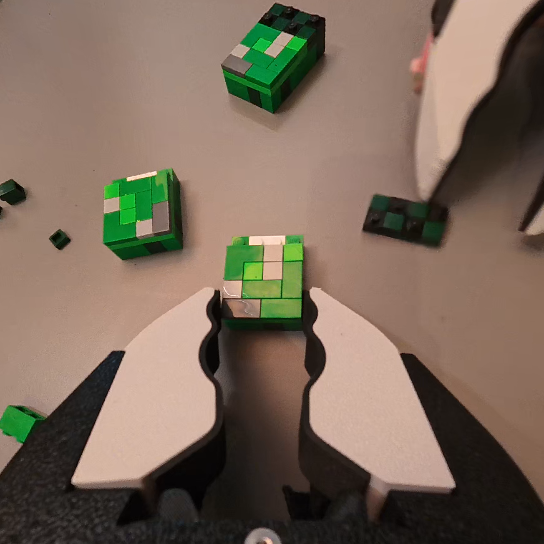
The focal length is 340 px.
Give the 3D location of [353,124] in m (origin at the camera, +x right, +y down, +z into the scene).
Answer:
(0.041, -0.072, 0.184)

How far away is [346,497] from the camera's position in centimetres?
5.5

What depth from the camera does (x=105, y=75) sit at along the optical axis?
0.23 m

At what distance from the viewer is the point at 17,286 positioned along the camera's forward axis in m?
0.17

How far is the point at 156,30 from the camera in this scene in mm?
236

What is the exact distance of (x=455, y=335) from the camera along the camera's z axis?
0.439 ft

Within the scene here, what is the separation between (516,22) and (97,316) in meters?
0.19

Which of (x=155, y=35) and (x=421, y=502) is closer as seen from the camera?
(x=421, y=502)

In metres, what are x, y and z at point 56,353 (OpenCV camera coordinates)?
(-0.101, 0.040, 0.150)

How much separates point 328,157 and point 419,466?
14.9cm

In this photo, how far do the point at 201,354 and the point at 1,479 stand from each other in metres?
0.05

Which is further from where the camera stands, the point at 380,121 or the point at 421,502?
the point at 380,121

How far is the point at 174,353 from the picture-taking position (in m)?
0.09

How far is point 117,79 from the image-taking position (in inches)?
8.72

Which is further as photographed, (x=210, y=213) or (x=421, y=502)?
(x=210, y=213)

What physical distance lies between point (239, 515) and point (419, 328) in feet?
0.33

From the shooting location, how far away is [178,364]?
8.5 centimetres
